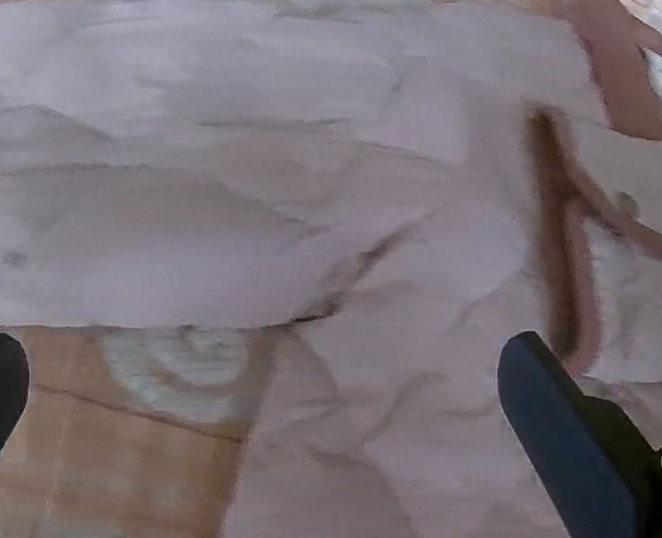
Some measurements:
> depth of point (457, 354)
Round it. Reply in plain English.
About 23 cm from the camera.
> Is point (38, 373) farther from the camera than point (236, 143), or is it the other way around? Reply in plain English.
Point (236, 143), I'd say.
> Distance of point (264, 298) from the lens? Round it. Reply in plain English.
22 cm or so.
